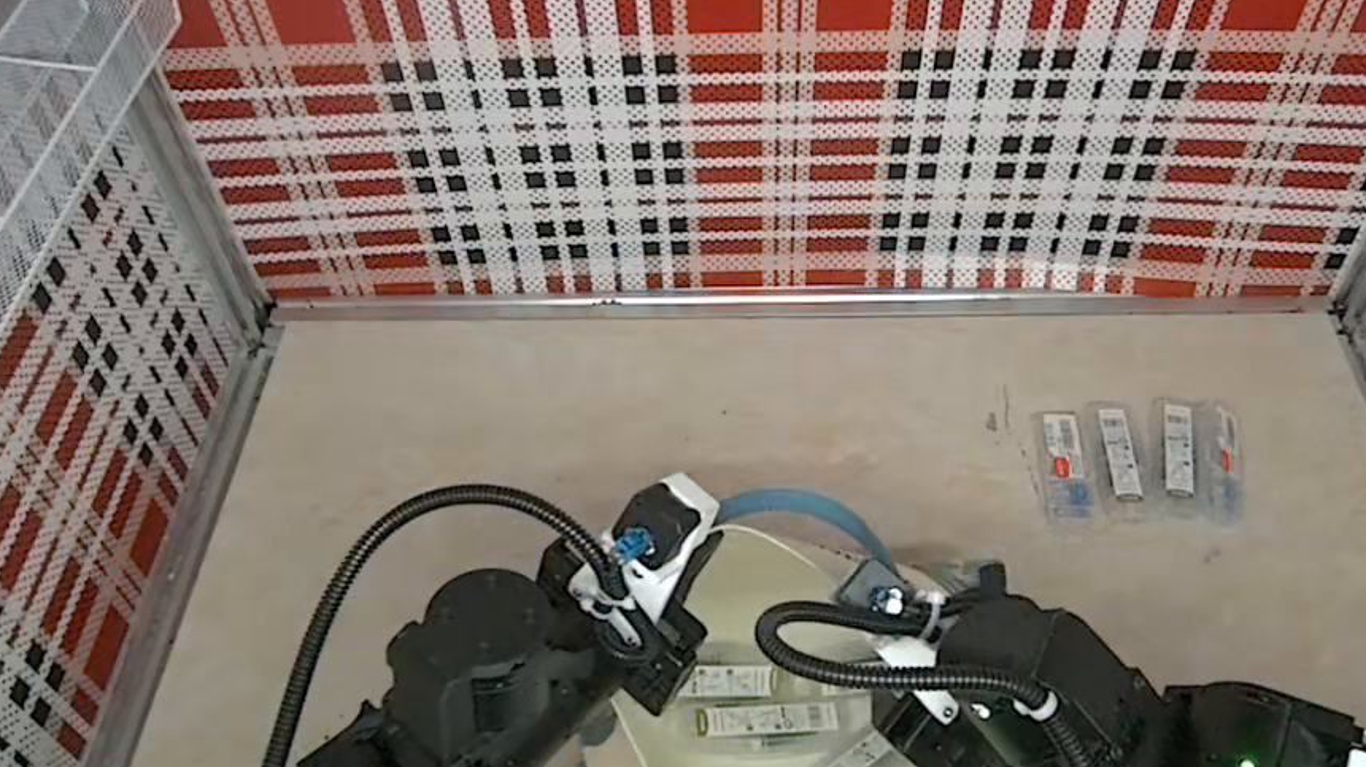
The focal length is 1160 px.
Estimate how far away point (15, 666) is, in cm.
88.8
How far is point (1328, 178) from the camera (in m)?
1.162
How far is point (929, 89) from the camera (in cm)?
109.5
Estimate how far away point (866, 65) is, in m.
1.074
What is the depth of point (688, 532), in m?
0.584
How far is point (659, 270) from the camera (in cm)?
127.8
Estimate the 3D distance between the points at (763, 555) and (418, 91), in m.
0.628
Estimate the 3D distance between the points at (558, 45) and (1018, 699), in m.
0.778
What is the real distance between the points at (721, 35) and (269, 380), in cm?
57.1
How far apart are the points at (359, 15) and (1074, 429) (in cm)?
75.0
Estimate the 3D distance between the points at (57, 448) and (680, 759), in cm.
56.8
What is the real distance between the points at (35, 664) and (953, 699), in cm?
76.4
